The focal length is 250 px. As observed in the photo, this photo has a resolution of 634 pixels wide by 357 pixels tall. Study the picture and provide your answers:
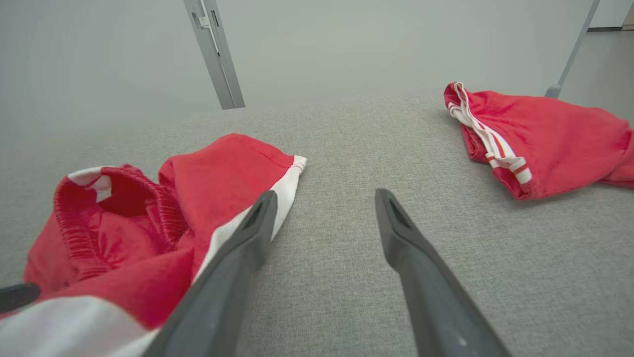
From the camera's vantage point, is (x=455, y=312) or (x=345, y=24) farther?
(x=345, y=24)

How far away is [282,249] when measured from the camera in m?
0.19

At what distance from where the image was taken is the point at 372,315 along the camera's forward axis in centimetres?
15.3

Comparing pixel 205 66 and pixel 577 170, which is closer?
pixel 577 170

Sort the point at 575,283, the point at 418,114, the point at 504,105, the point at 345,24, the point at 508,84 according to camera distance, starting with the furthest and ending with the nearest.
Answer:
the point at 508,84 → the point at 345,24 → the point at 418,114 → the point at 504,105 → the point at 575,283

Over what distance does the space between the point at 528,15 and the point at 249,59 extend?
0.74 m

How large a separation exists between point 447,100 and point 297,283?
288 mm

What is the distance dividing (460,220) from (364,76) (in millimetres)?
603

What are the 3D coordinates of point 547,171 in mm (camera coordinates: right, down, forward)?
(189, -6, 196)

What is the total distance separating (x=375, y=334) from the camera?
146 mm

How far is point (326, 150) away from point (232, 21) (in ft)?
1.76

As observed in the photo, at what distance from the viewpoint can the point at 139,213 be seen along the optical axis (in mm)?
189

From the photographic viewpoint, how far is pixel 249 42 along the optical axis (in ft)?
2.10

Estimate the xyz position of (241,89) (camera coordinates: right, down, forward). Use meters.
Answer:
(-0.224, -0.260, 0.717)

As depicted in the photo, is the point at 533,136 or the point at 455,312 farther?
the point at 533,136

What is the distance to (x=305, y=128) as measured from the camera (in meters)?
0.33

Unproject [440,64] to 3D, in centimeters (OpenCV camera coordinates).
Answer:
(34.9, -32.1, 68.7)

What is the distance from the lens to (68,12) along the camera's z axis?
0.57 metres

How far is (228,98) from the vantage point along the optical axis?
0.73m

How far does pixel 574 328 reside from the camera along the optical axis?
5.39 inches

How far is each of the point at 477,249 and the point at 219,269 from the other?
18.2 centimetres

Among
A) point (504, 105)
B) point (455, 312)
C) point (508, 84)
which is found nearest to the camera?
point (455, 312)

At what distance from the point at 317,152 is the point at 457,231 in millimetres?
158
